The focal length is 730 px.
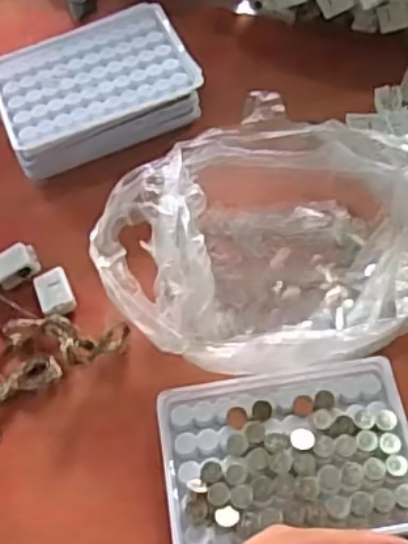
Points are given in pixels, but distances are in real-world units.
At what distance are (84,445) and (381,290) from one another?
190 mm

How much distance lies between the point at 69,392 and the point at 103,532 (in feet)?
0.274

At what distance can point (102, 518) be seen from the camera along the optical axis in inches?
15.21

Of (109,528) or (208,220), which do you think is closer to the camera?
(109,528)

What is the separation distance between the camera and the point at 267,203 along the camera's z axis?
0.493m

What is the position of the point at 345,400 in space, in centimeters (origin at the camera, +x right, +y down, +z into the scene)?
(7.8, 7.0, 39.5)

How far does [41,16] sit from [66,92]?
14.6 cm

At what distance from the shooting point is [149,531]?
0.379m

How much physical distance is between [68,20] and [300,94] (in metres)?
0.199

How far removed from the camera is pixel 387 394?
395 millimetres

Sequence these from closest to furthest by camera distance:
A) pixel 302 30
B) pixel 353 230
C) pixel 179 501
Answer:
pixel 179 501, pixel 353 230, pixel 302 30

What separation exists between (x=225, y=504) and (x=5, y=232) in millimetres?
229

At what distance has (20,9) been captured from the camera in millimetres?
607

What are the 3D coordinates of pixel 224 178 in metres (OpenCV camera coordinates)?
(0.014, -0.064, 0.497)

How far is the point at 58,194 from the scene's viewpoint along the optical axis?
1.643 feet

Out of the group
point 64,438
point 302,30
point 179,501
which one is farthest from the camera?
point 302,30

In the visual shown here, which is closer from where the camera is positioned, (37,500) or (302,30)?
(37,500)

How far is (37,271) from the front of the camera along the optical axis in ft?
1.501

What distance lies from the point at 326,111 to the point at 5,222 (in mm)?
241

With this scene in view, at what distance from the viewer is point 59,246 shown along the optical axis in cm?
47.0

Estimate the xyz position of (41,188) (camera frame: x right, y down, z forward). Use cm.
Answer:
(-11.1, -5.7, 50.2)

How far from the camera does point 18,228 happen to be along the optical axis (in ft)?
1.574

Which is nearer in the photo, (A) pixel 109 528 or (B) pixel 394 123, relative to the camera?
(A) pixel 109 528
